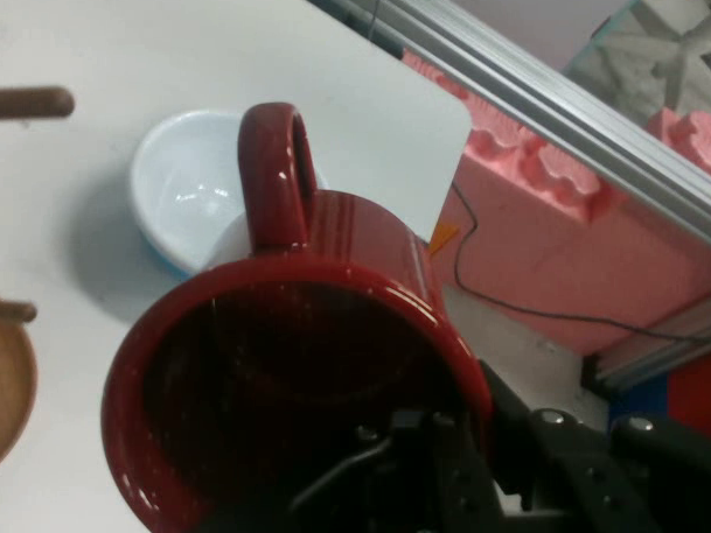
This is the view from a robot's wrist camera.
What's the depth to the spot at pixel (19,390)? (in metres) Approx. 0.434 meters.
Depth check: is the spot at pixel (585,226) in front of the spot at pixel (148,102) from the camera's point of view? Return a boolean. False
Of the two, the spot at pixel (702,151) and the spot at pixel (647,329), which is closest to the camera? The spot at pixel (702,151).
